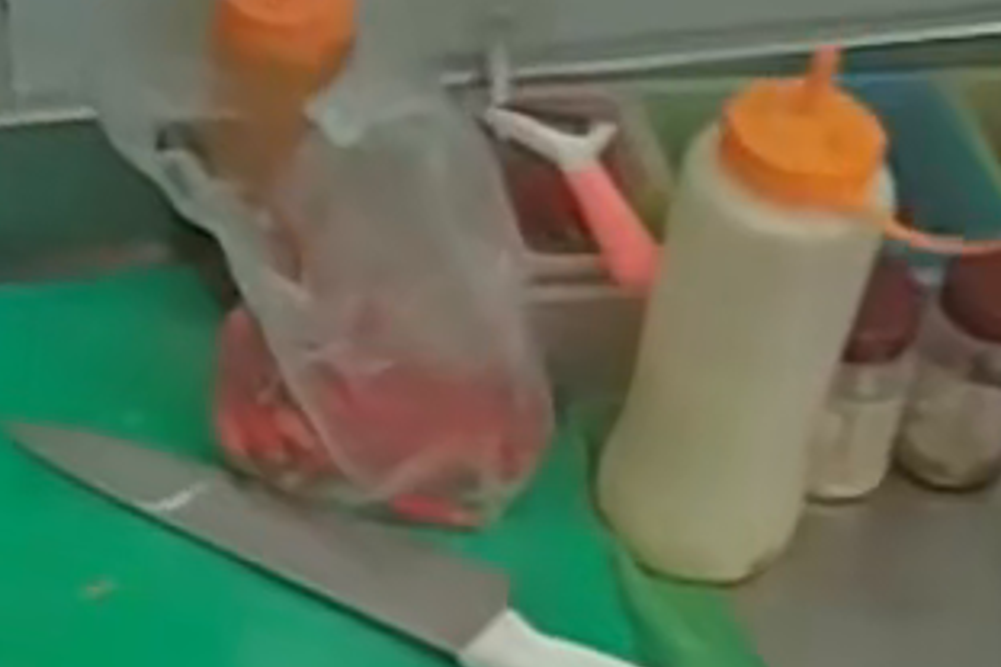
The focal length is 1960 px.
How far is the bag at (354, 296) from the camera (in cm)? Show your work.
Edge pixels: (354, 65), (354, 501)
Actual size ≈ 17.9 cm
Size in the image = 501 - 65 = 436 px
Distance from the camera = focal length * actual size / size in the image = 1960 * 17.9 / 436 = 80.5 cm
